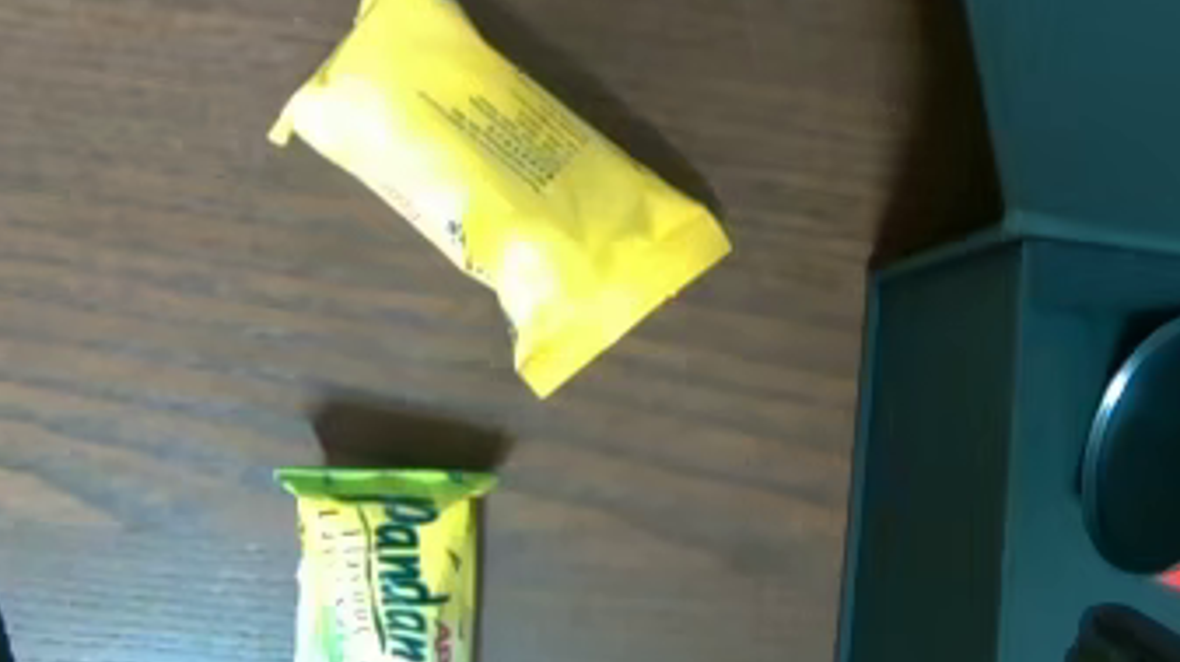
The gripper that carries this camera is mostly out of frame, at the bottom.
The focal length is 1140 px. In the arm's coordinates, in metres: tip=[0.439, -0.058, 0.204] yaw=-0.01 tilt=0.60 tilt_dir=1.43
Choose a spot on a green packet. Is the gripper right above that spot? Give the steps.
Green packet: pixel (390, 520)
Spot straight below the gripper: (454, 501)
Gap right in the image ~ -0.015 m
Gap up in the image ~ -0.004 m
Image right, in the arm's axes = (cos(yaw), sin(yaw)) = (cos(-0.01), sin(-0.01)) = (1.000, -0.010)
Image up, in the arm's axes = (-sin(yaw), cos(yaw)) = (0.010, 1.000)
Move = gap right * image right + gap up * image up = -0.015 * (1.000, -0.010) + (-0.004) * (0.010, 1.000) = (-0.015, -0.004) m
Goal = tip + move = (0.439, -0.058) + (-0.015, -0.004) = (0.424, -0.062) m
Distance to move = sqrt((-0.015)**2 + (-0.004)**2) = 0.016 m
Lined up (within 0.02 m)? 0.016 < 0.02, so yes
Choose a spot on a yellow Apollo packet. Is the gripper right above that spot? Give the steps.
Yellow Apollo packet: pixel (554, 218)
Spot straight below the gripper: (454, 501)
Gap right in the image ~ 0.023 m
Gap up in the image ~ 0.069 m
Image right, in the arm's axes = (cos(yaw), sin(yaw)) = (cos(-0.01), sin(-0.01)) = (1.000, -0.010)
Image up, in the arm's axes = (-sin(yaw), cos(yaw)) = (0.010, 1.000)
Move = gap right * image right + gap up * image up = 0.023 * (1.000, -0.010) + 0.069 * (0.010, 1.000) = (0.024, 0.069) m
Goal = tip + move = (0.439, -0.058) + (0.024, 0.069) = (0.463, 0.011) m
Distance to move = sqrt(0.024**2 + 0.069**2) = 0.073 m
Lined up (within 0.02 m)? 0.073 >= 0.02, so no
